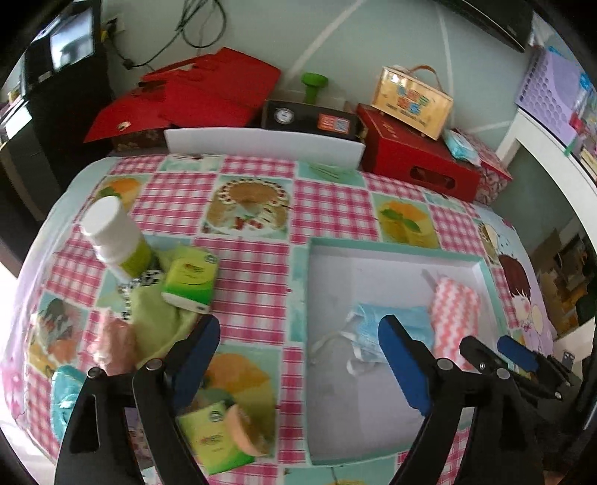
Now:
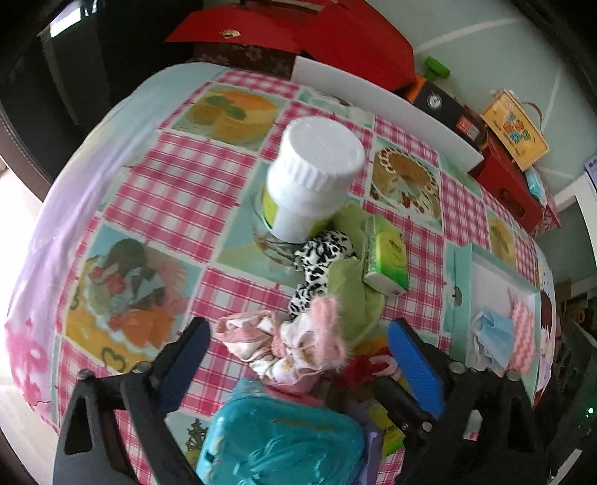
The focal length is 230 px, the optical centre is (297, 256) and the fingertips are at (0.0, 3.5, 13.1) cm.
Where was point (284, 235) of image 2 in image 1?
[123, 280]
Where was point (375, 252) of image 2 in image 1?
[167, 277]
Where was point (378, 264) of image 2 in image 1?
[165, 285]
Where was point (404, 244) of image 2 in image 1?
[215, 264]
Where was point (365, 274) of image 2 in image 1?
[163, 296]
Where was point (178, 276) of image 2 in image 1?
[78, 318]
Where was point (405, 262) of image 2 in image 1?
[207, 280]
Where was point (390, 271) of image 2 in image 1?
[179, 289]
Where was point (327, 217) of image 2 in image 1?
[126, 260]
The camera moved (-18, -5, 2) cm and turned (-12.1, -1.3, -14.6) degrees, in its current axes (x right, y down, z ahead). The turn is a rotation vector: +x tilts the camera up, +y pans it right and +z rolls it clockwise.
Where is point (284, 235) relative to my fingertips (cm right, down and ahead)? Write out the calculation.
Match in image 1: (123, 280)
Lens distortion: too large to triangulate
Depth by eye ≈ 18.6 cm
Right of the camera = (x - centre x) * depth / focal length = (284 - 297) * 18.6 / 230 = -1.1 cm
Down from the camera = (y - centre y) * depth / focal length = (235 - 256) * 18.6 / 230 = -1.7 cm
Offset = (right, down, depth) - fingertips = (-1.1, -1.7, 18.6) - (0.0, 3.5, 13.1) = (-1.1, -5.2, 5.5) cm
Between the fingers? no
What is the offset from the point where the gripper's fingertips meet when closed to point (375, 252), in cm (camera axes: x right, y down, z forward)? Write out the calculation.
Match in image 1: (167, 277)
Lens distortion: too large to triangulate
Depth by eye ≈ 17.8 cm
Right of the camera ≈ 6.3 cm
Down from the camera ≈ -0.4 cm
Offset = (right, down, depth) - fingertips = (6.3, -0.4, 17.8) - (0.0, 3.5, 13.1) = (6.3, -3.9, 4.7) cm
Between the fingers? no
